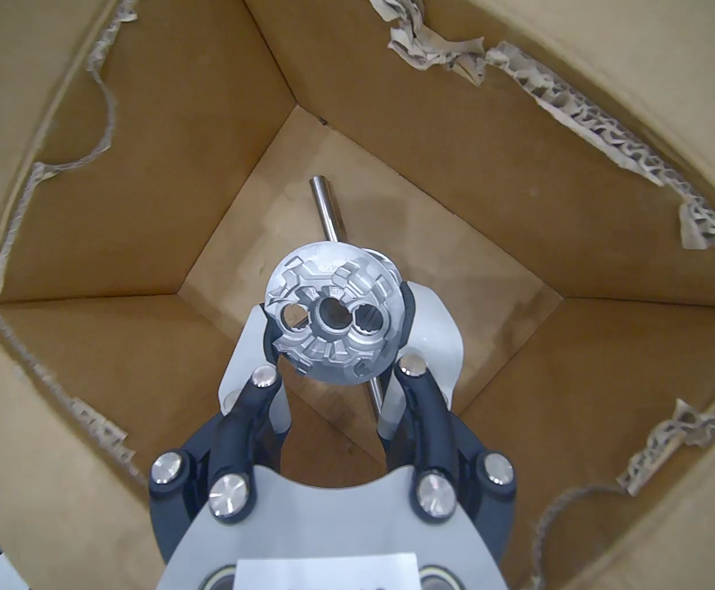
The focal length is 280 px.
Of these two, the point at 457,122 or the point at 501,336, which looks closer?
the point at 457,122

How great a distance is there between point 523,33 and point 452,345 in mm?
107

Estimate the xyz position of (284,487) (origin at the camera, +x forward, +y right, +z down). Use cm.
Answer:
(6.1, -1.7, 4.4)

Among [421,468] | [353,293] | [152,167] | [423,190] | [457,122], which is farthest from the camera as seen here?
[423,190]

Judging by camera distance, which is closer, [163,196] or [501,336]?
[163,196]

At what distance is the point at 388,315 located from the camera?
0.109 m

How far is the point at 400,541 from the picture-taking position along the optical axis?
56 millimetres

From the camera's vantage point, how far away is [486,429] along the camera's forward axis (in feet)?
0.698

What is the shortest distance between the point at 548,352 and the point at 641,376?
3.06 inches

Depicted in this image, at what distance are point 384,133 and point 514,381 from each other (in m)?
0.214

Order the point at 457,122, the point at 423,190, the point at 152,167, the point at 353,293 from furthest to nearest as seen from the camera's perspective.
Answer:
the point at 423,190
the point at 152,167
the point at 457,122
the point at 353,293

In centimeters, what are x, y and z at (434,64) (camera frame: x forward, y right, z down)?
(10.8, 3.0, -9.1)

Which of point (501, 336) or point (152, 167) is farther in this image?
point (501, 336)

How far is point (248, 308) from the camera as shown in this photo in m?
0.268

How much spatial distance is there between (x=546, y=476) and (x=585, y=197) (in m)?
0.142

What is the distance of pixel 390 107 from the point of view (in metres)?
0.158

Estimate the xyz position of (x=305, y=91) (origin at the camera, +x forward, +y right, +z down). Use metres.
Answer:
(0.211, -0.041, -0.158)

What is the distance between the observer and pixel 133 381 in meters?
0.160

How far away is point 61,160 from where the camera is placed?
0.392 ft

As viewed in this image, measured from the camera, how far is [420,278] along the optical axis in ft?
0.819

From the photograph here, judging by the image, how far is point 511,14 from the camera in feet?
0.286

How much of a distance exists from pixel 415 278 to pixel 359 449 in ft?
0.552

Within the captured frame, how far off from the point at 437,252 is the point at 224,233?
0.664ft
